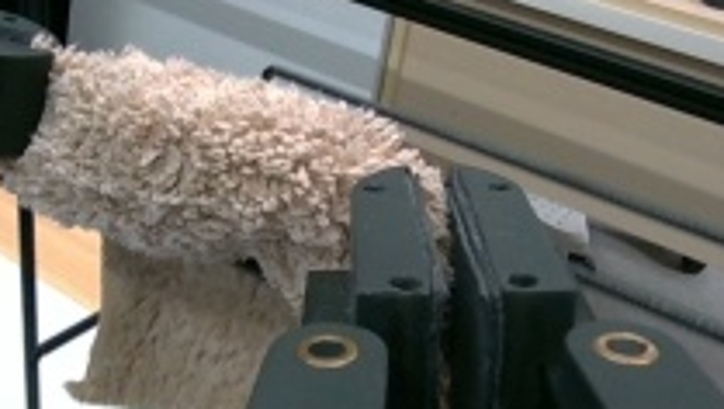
Pixel 216,154 is how far from the camera?

Around 6.1 inches

Pixel 448,81 is how far from the camera?

Around 59.6 inches

Pixel 226,285 is how far from the camera?

Around 6.7 inches

Pixel 562,50 is how far from the camera?

Around 39.5 inches

Pixel 105,46 is how far from the camera?

Around 76.1 inches

